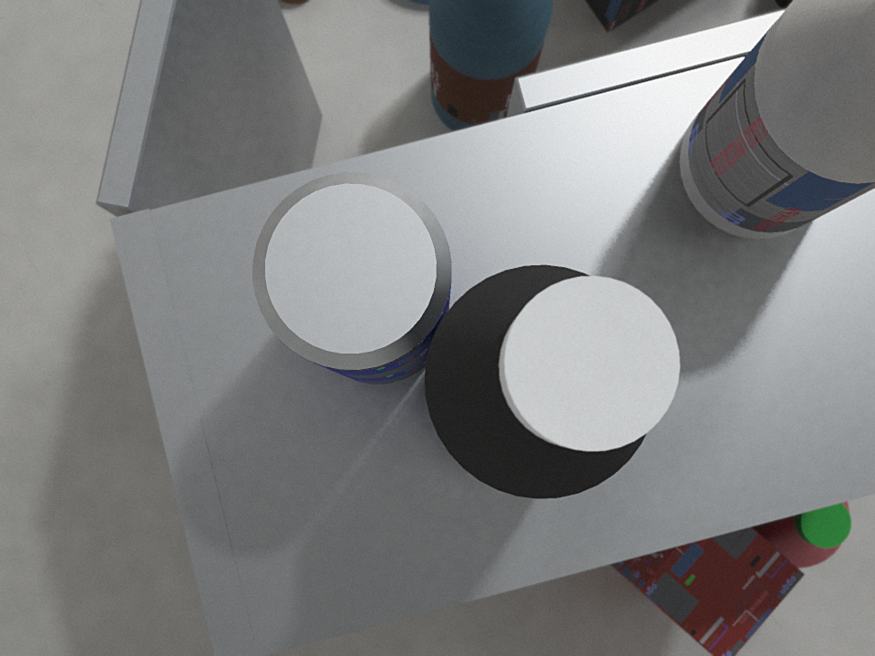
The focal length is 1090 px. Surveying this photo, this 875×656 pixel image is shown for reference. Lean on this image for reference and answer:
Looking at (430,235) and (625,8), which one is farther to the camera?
(625,8)

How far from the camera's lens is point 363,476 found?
41.5cm

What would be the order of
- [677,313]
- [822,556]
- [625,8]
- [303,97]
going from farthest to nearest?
[625,8] → [303,97] → [822,556] → [677,313]

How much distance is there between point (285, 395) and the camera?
417 millimetres

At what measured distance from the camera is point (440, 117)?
84.3cm

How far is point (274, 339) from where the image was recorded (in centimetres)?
41.9

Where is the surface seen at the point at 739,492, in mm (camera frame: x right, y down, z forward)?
(114, 62, 414)

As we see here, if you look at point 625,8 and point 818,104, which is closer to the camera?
point 818,104

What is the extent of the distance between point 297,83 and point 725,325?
0.395 m

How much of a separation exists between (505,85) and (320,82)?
0.195 metres

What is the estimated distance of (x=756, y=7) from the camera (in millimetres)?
855

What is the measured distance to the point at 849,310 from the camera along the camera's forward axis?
1.376 feet

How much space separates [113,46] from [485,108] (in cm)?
30.8

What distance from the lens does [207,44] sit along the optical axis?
48.7 centimetres

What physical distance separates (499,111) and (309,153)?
148 mm

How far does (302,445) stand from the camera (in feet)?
1.363

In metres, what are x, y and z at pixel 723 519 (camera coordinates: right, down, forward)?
(0.108, 0.073, 0.413)
